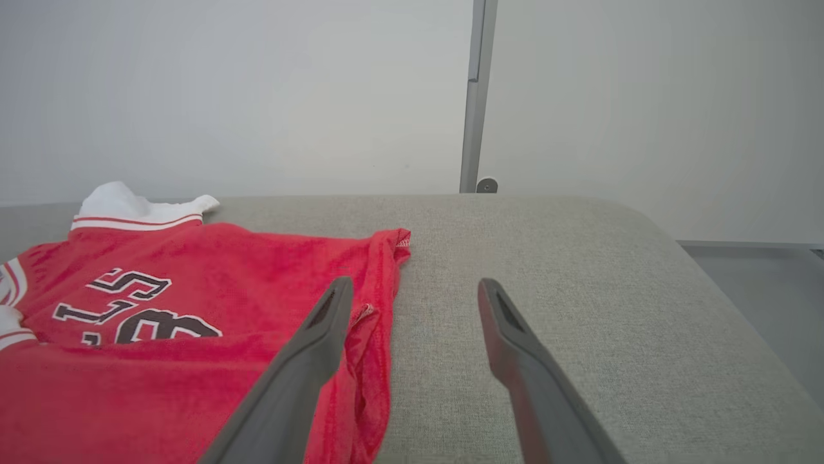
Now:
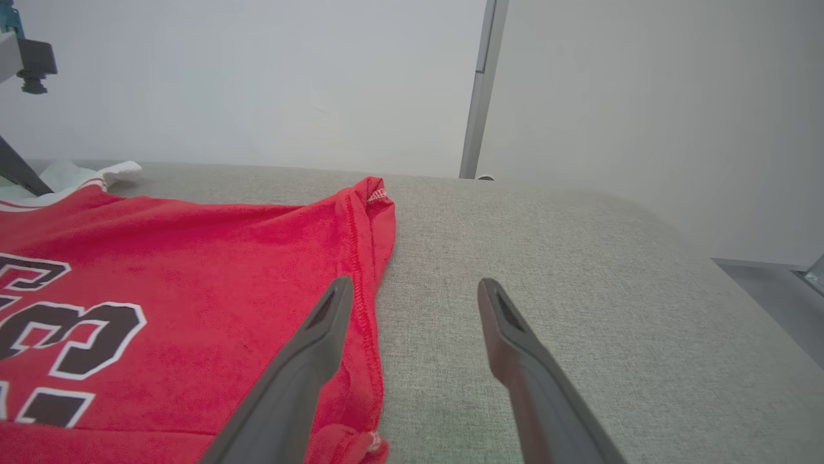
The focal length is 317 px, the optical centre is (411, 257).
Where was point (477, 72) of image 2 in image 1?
[471, 81]
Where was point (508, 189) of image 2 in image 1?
[499, 204]
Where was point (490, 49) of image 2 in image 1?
[481, 61]
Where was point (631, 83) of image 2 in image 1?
[627, 78]
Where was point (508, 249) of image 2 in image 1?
[491, 273]
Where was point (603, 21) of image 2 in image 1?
[593, 21]
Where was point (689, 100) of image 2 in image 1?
[688, 89]
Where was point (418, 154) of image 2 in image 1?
[419, 165]
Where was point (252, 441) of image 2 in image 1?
on the gripper
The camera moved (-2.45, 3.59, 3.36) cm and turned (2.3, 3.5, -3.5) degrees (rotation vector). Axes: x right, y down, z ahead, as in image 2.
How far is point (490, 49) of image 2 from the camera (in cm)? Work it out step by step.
Same point in image 1: (481, 61)
Lens distortion: small
Without the rotation = (481, 61) rotated by (-2.3, -3.5, 3.5) degrees = (471, 84)
Parallax in y = 84 − 49 = 35 px
Pixels from centre = 84 − 257 = -173 px
Depth = (focal length × move down − pixels from centre × move ahead) / parallax = (317 × 3.59 − (-173) × 3.36) / 35 = (1138.03 − (-581.28)) / 35 = 1719.31 / 35 = 49.1 cm
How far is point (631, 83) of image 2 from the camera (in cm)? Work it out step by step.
Same point in image 1: (627, 78)
Lens distortion: small
Without the rotation = (627, 78) rotated by (-2.3, -3.5, 3.5) degrees = (605, 113)
Parallax in y = 113 − 83 = 30 px
Pixels from centre = 113 − 257 = -144 px
Depth = (focal length × move down − pixels from centre × move ahead) / parallax = (317 × 3.59 − (-144) × 3.36) / 30 = (1138.03 − (-483.84)) / 30 = 1621.87 / 30 = 54.1 cm
